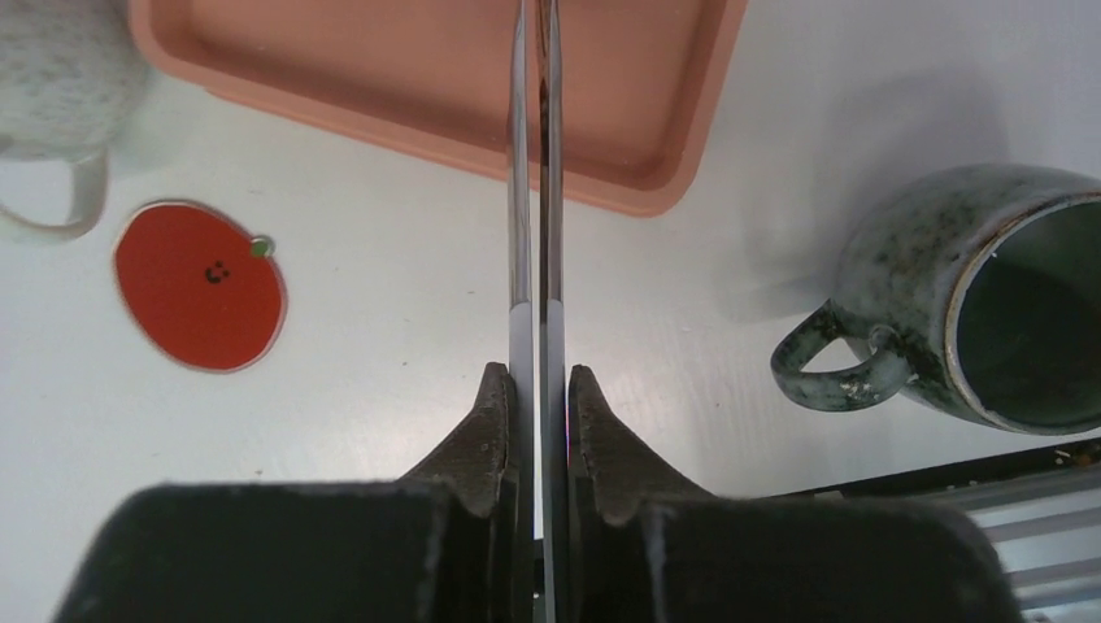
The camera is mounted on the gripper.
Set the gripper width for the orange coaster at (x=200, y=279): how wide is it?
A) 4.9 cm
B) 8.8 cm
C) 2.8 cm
B
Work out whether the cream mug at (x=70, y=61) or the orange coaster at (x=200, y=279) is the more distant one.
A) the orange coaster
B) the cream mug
A
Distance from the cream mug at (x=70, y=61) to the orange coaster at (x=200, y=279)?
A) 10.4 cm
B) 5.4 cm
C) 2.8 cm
A
